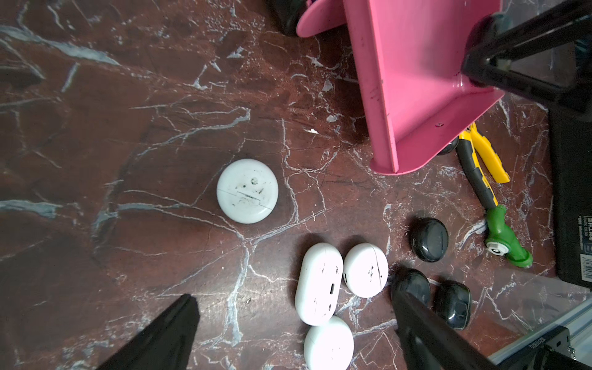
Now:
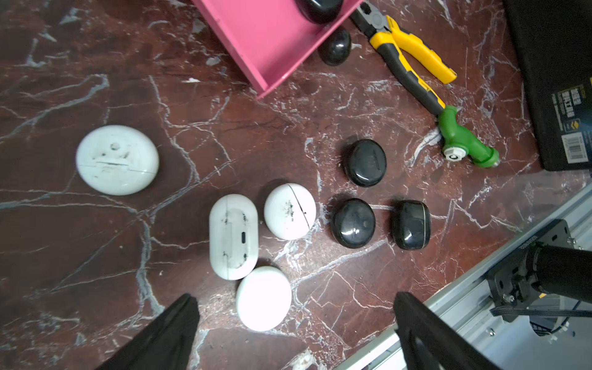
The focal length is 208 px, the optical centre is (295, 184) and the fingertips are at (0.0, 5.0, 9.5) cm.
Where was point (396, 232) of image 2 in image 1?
[440, 309]
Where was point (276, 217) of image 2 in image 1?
[355, 273]
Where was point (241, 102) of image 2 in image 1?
[344, 159]
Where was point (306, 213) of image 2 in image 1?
[382, 277]
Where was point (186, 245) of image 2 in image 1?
[274, 279]
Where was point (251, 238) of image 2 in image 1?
[336, 290]
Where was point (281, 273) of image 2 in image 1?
[348, 327]
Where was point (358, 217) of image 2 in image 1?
[420, 290]
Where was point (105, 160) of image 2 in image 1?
[244, 191]
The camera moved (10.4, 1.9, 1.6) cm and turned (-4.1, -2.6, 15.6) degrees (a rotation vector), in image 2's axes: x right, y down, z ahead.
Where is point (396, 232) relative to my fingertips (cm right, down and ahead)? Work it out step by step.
Match in image 1: (440, 309)
Lens distortion: small
With the camera's turn undone = (440, 309) rotated by (4.1, 2.6, -15.6) degrees = (476, 250)
Parallax in x = 476 - 396 = 80 px
Pixels from centre = 476 - 295 = 181 px
Depth = (focal length * move right - pixels from centre * move ahead) / parallax = (208 * 10.4 - 181 * 1.6) / 80 = (2163.2 - 289.6) / 80 = 1873.6 / 80 = 23.4 cm
Right of the camera: about 11.3 cm
Down from the camera: about 5.2 cm
From the fingertips = (right, down, depth) - fingertips = (11.3, 5.2, 23.4) - (0.0, 5.0, 9.5) = (11.3, 0.2, 13.9) cm
Is that point where the fingertips would close? no
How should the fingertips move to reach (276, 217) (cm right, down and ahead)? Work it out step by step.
Match in image 1: (355, 273)
Lens distortion: small
With the camera's turn undone = (355, 273) rotated by (4.1, 2.6, -15.6) degrees = (383, 237)
Parallax in x = 383 - 276 = 107 px
Pixels from centre = 383 - 295 = 88 px
Depth = (focal length * move right - pixels from centre * move ahead) / parallax = (208 * 10.4 - 88 * 1.6) / 107 = (2163.2 - 140.8) / 107 = 2022.4 / 107 = 18.9 cm
Right of the camera: about -1.7 cm
Down from the camera: about 2.8 cm
From the fingertips = (right, down, depth) - fingertips = (-1.7, 2.8, 18.9) - (0.0, 5.0, 9.5) = (-1.7, -2.2, 9.4) cm
Is that point where the fingertips would close? no
